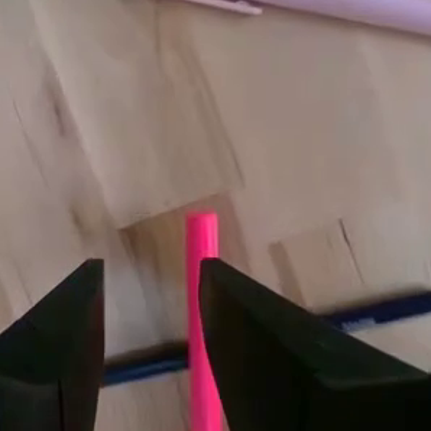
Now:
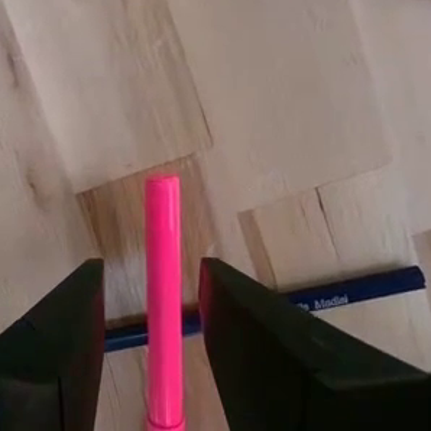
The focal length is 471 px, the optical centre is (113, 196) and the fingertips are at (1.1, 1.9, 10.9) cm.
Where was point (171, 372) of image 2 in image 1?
[214, 394]
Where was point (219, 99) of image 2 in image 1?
[248, 142]
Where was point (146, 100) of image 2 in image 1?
[181, 145]
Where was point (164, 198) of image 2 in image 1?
[202, 229]
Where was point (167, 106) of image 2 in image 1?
[200, 149]
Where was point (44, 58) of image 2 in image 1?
[87, 109]
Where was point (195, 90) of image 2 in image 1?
[226, 135]
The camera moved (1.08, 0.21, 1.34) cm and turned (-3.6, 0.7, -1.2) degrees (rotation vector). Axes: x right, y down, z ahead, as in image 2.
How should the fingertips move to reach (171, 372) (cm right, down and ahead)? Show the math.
Match in image 1: (214, 394)
Lens distortion: small
With the camera's turn undone = (214, 394) rotated by (3.6, -0.7, 1.2) degrees = (202, 362)
Shift in x = 202 − 171 = 31 px
Pixels from centre = 202 − 113 = 89 px
Depth = (focal length × move right − pixels from centre × move ahead) / shift = (471 × 1.08 − 89 × 1.34) / 31 = (508.68 − 119.26) / 31 = 389.42 / 31 = 12.6 cm
Right of the camera = (x − centre x) × depth / focal length = (171 − 113) × 12.6 / 471 = 1.6 cm
Down from the camera = (y − centre y) × depth / focal length = (372 − 196) × 12.6 / 471 = 4.7 cm
From the fingertips = (right, down, depth) − fingertips = (1.6, 4.7, 12.6) − (1.1, 1.9, 10.9) = (0.5, 2.8, 1.7) cm
Between the fingers? no
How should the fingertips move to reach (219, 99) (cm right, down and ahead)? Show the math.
Match in image 1: (248, 142)
Lens distortion: small
With the camera's turn undone = (248, 142) rotated by (3.6, -0.7, 1.2) degrees = (244, 115)
Shift in x = 244 − 219 = 25 px
Pixels from centre = 244 − 113 = 131 px
Depth = (focal length × move right − pixels from centre × move ahead) / shift = (471 × 1.08 − 131 × 1.34) / 25 = (508.68 − 175.54) / 25 = 333.14 / 25 = 13.3 cm
Right of the camera = (x − centre x) × depth / focal length = (219 − 113) × 13.3 / 471 = 3.0 cm
Down from the camera = (y − centre y) × depth / focal length = (99 − 196) × 13.3 / 471 = -2.7 cm
From the fingertips = (right, down, depth) − fingertips = (3.0, -2.7, 13.3) − (1.1, 1.9, 10.9) = (1.9, -4.6, 2.4) cm
Between the fingers? no
